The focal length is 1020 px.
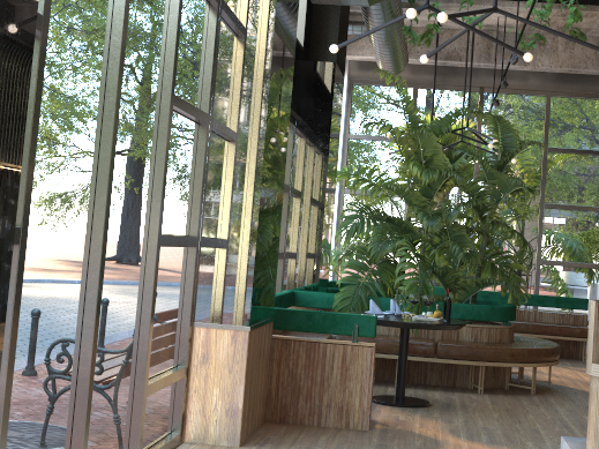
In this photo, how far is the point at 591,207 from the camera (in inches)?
571

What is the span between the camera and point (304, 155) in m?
10.8

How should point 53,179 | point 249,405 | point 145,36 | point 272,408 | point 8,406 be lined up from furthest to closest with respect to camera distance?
point 272,408
point 249,405
point 145,36
point 53,179
point 8,406

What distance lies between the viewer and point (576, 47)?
13781mm

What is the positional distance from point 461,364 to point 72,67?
21.1 feet

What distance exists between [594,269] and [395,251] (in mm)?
5115

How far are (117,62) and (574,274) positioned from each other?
10.9 meters

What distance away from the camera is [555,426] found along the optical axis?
8.45m

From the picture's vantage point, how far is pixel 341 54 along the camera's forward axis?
1125 centimetres

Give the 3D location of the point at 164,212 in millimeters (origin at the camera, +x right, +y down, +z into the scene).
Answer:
(-800, -73, 6159)

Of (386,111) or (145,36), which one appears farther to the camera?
(386,111)

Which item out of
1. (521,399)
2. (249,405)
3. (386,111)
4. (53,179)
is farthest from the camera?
(386,111)

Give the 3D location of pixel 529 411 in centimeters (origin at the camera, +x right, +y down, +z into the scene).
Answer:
(206, 166, 917)

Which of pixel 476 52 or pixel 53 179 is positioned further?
pixel 476 52

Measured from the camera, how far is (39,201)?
4241 mm

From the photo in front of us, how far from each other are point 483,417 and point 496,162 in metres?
3.41

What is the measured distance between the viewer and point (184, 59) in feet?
20.7

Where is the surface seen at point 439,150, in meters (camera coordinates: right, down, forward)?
(1.52, -0.81, 11.09)

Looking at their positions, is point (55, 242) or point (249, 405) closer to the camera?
point (55, 242)

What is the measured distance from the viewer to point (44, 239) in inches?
170

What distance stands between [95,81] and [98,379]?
1.49 m

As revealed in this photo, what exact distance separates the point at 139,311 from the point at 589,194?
10.2 metres

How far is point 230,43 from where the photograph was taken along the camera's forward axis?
22.6 ft
